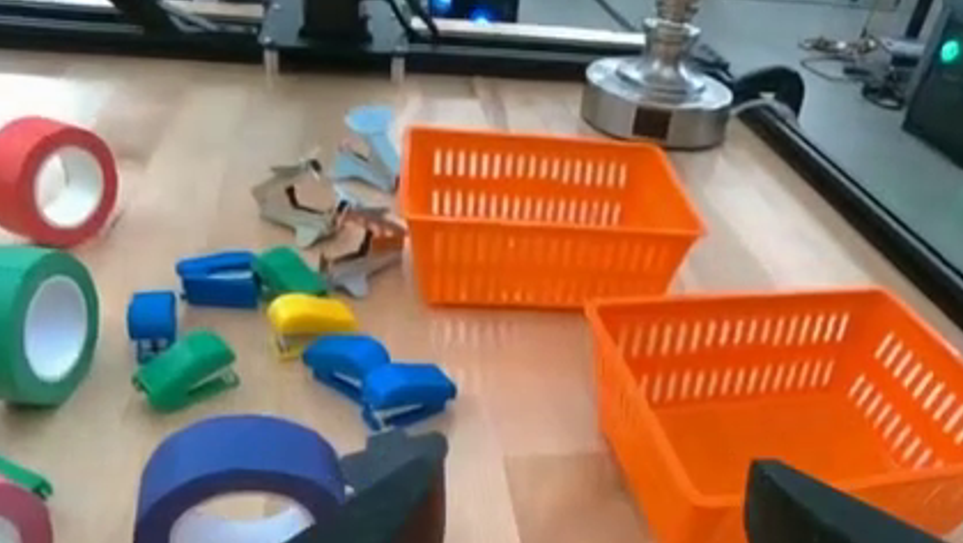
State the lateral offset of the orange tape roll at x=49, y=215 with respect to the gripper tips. Left by 261 millimeters
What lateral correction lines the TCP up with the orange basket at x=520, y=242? Left by 18 millimeters
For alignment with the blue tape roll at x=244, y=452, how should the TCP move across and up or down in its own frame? Left by 95 millimeters and down by 43 millimeters
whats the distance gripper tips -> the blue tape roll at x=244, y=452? 143 millimeters
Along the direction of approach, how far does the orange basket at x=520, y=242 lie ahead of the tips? 263 millimeters
